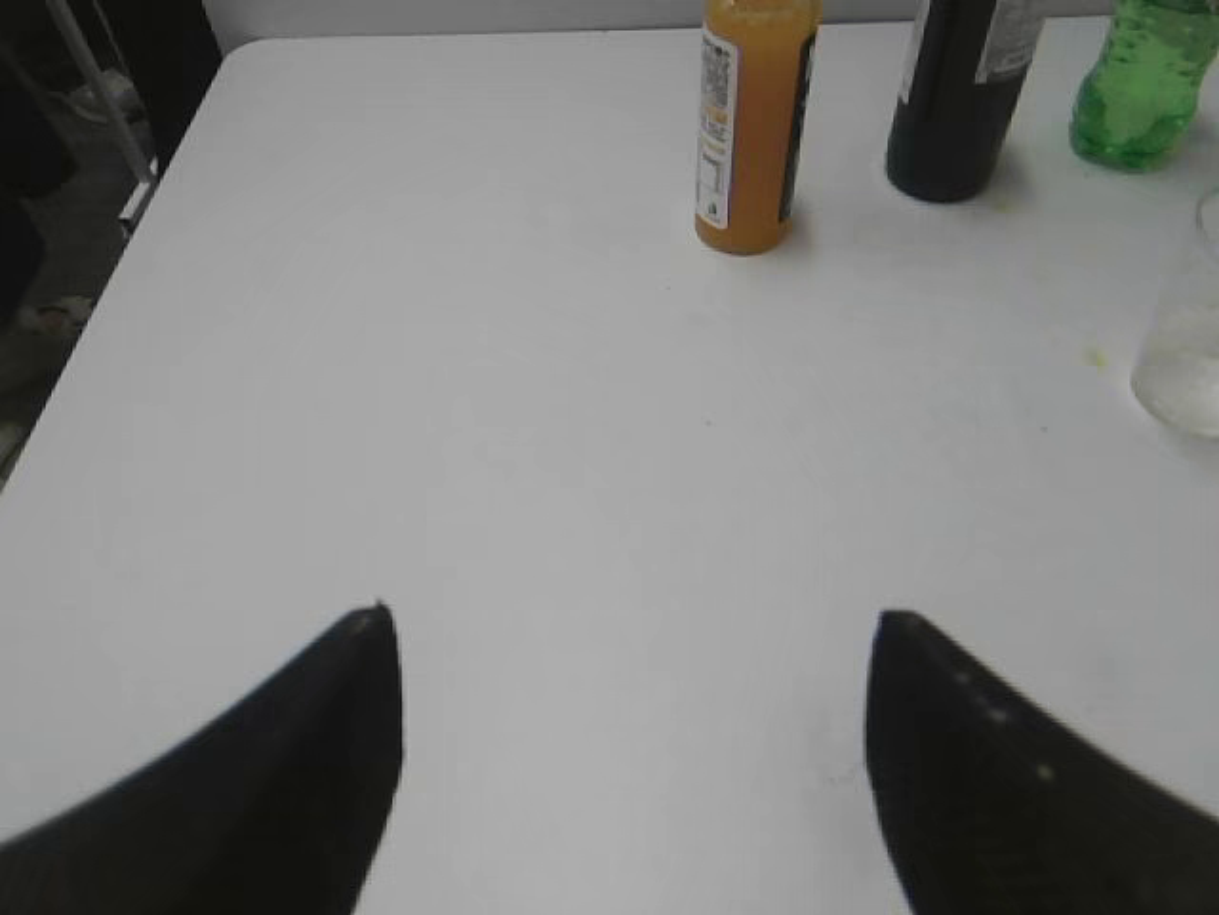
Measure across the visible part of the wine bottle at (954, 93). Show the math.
Physical size: about 5.8 cm
Edge pixels: (903, 81), (1014, 107)
Size in pixels = sqrt((1014 - 903)^2 + (107 - 81)^2) = 114 px
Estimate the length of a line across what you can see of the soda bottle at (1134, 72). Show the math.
Physical size: about 5.4 cm
Edge pixels: (1099, 59), (1197, 96)
Size in pixels = sqrt((1197 - 1099)^2 + (96 - 59)^2) = 105 px
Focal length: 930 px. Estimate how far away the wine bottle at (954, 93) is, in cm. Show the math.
Depth = focal length * physical size / size in pixels = 930 * 5.8 / 114 = 47.3 cm
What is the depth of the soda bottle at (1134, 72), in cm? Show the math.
Depth = focal length * physical size / size in pixels = 930 * 5.4 / 105 = 47.8 cm
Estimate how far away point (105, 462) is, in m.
0.423
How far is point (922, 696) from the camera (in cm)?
9.9
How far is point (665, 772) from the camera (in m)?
0.327
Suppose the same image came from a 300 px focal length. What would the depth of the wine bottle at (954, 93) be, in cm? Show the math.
Depth = focal length * physical size / size in pixels = 300 * 5.8 / 114 = 15.3 cm
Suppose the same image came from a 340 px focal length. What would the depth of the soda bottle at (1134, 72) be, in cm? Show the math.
Depth = focal length * physical size / size in pixels = 340 * 5.4 / 105 = 17.5 cm
